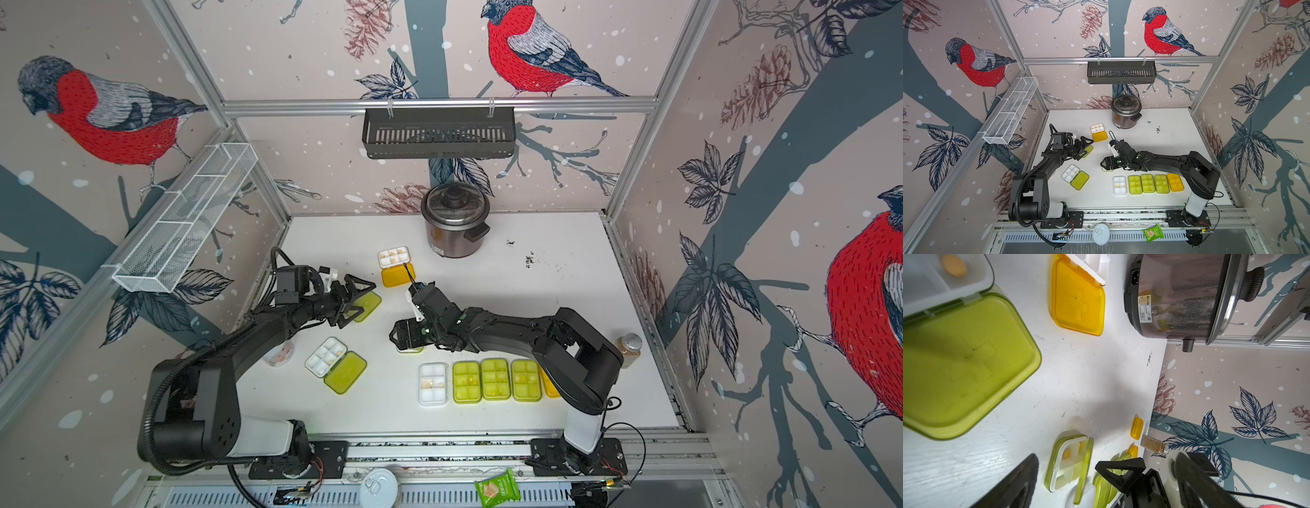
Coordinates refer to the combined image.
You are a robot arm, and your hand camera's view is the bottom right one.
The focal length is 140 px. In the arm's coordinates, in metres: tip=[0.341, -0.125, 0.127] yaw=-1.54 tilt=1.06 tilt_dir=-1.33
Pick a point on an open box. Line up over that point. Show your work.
Open box: at (964, 364)
Spot straight below the gripper: (1013, 414)
Gap right in the image ≈ -0.027 m
Gap up in the image ≈ 0.055 m
Image right, in the arm's axes = (cos(yaw), sin(yaw)) = (cos(-1.54), sin(-1.54)) = (0.031, -1.000)
Image up, in the arm's axes = (-sin(yaw), cos(yaw)) = (1.000, 0.031)
Move = gap right × image right + gap up × image up = -0.027 × (0.031, -1.000) + 0.055 × (1.000, 0.031) = (0.054, 0.029) m
Target = tip + move = (0.341, -0.125) + (0.054, 0.029) = (0.395, -0.096) m
Distance to move = √(0.054² + 0.029²) = 0.061 m
Lined up to begin with (within 0.02 m)? 0.061 ≥ 0.02, so no
